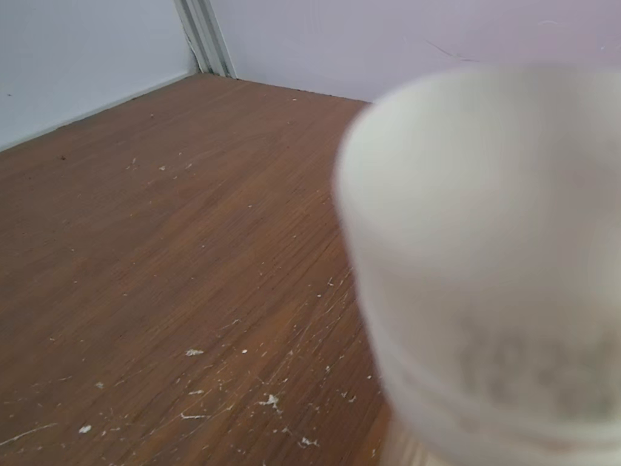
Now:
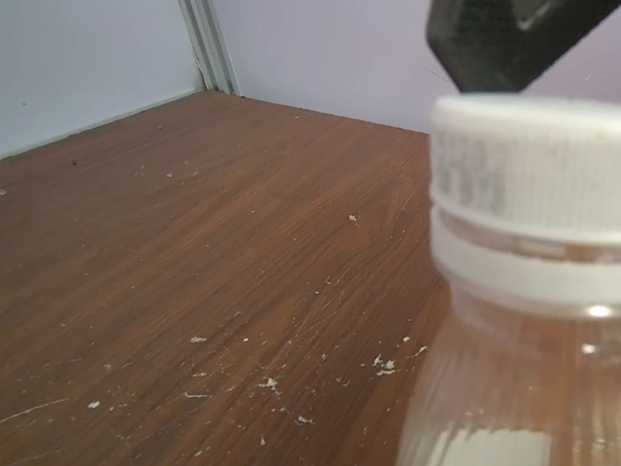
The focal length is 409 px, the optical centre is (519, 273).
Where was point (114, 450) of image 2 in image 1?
out of view
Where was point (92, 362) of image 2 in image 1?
[83, 381]
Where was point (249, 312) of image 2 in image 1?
[248, 320]
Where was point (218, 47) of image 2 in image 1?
[210, 26]
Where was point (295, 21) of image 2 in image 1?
out of view
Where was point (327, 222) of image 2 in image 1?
[329, 216]
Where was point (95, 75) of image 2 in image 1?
[81, 62]
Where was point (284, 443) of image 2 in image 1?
out of view
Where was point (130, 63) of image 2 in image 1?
[118, 47]
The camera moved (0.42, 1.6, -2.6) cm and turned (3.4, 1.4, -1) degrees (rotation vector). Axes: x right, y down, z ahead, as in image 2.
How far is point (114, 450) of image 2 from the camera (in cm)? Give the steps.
In image 1: out of view, so can't triangulate
Depth ≈ 21.7 cm
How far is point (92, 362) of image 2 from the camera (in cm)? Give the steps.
In image 1: (83, 381)
Lens distortion: small, but non-square pixels can throw off triangulation
Depth ≈ 25.4 cm
